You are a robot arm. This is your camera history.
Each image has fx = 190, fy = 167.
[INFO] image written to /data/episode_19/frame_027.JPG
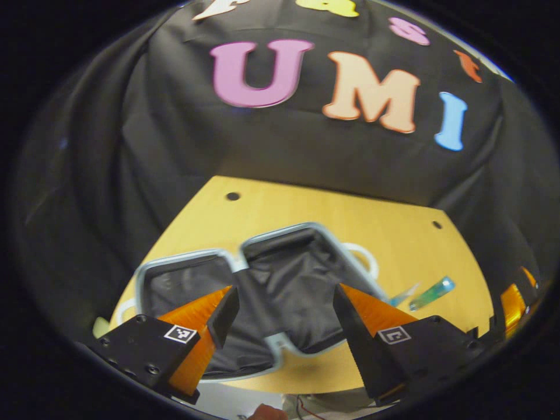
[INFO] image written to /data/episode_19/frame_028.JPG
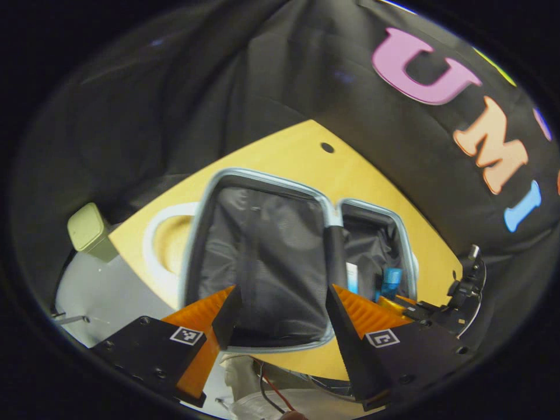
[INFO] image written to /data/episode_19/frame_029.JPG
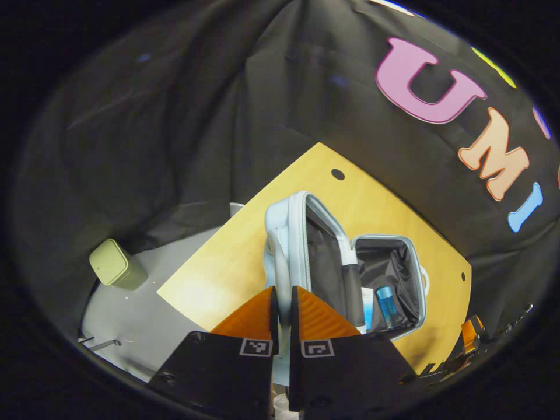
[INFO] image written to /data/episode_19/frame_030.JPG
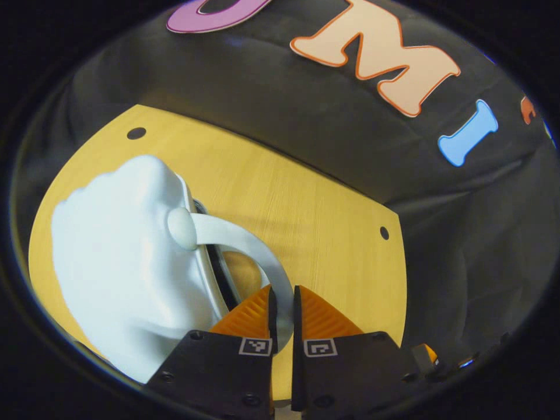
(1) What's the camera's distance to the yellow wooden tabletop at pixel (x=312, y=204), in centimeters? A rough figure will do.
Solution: 48cm
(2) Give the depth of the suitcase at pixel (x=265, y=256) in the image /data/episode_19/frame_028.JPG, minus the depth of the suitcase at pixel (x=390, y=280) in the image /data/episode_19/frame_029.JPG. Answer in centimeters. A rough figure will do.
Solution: -11cm
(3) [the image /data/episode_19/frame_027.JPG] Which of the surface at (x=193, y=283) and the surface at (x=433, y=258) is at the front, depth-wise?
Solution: the surface at (x=193, y=283)
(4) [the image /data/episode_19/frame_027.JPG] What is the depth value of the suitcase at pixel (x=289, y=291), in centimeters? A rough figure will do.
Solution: 35cm
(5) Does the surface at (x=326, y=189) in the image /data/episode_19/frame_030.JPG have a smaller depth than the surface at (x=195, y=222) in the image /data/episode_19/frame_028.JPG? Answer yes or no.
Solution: no
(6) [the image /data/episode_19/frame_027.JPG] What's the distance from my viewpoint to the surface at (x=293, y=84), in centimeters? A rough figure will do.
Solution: 44cm
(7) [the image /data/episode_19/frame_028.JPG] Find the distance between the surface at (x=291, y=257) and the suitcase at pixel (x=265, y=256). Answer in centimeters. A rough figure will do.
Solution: 4cm
